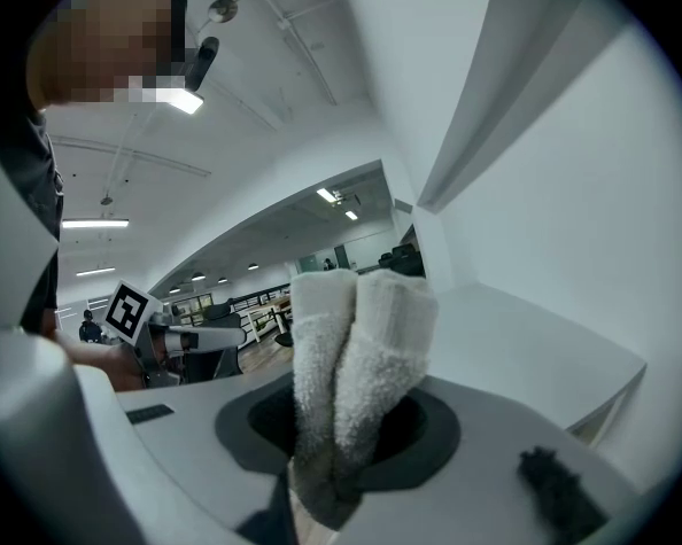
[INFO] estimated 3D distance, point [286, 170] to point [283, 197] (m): 0.40
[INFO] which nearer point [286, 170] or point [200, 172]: point [286, 170]
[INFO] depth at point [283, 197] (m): 2.14
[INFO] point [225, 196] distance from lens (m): 2.48
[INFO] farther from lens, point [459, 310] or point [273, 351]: point [273, 351]
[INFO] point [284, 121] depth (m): 2.00
